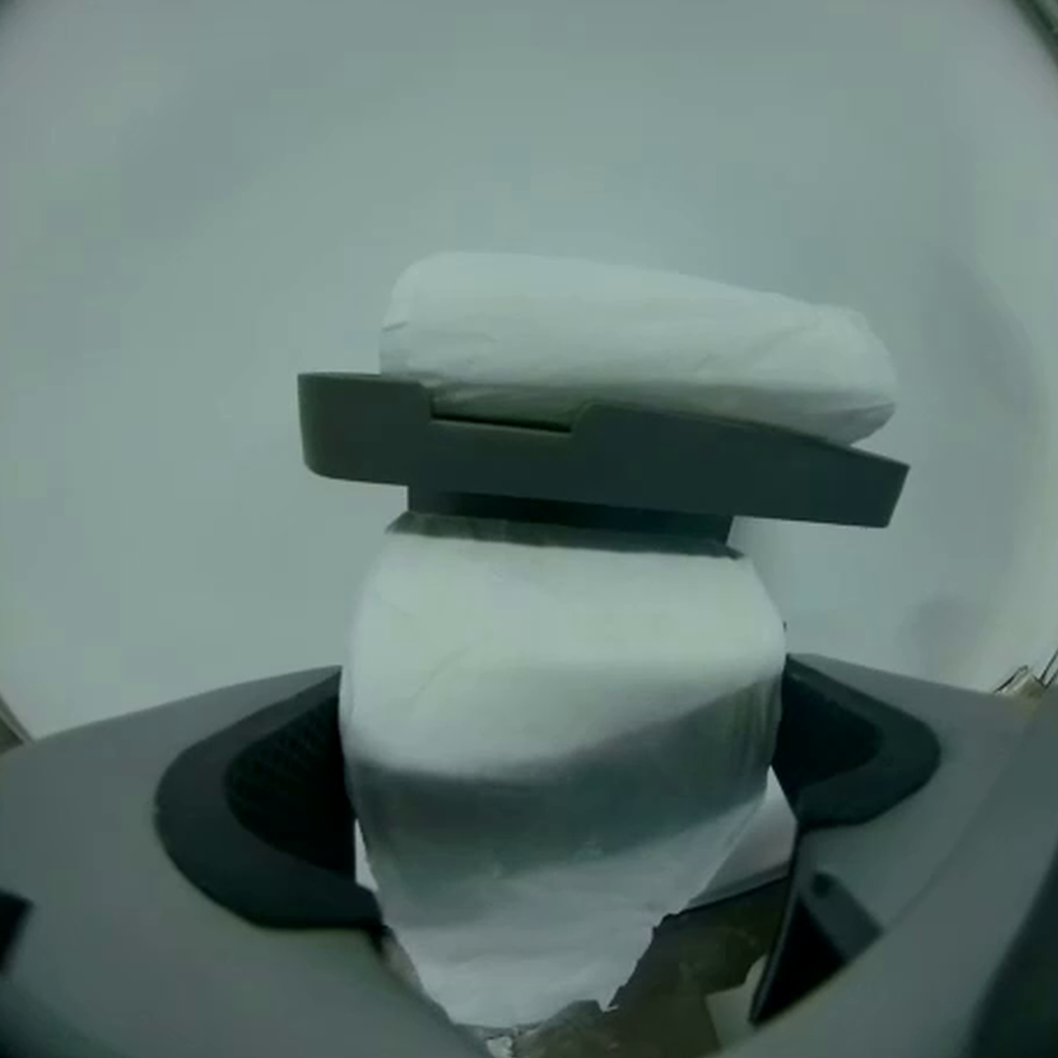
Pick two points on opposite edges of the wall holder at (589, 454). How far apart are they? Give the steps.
True size ≈ 1.9 cm
Edge pixels: (593, 504), (605, 405)
Size in pixels = √((605 - 593)² + (504 - 405)²) = 100 px
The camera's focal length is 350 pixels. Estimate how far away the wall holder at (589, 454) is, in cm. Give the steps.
Distance from the camera = focal length · true size / size in pixels = 350 · 1.9 / 100 = 6.7 cm
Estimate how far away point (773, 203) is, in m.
0.134
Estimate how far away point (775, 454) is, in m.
0.069
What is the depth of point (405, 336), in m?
0.058
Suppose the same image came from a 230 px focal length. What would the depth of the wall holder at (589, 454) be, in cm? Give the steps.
Distance from the camera = focal length · true size / size in pixels = 230 · 1.9 / 100 = 4.4 cm
